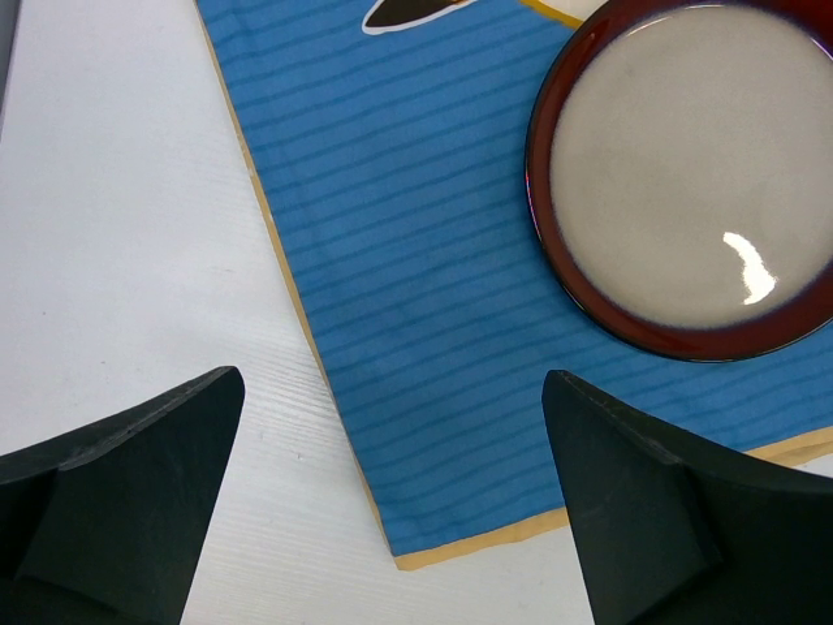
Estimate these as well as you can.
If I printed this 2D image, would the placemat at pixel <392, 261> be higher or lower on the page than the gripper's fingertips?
Higher.
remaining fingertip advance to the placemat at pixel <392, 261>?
0.121 meters.
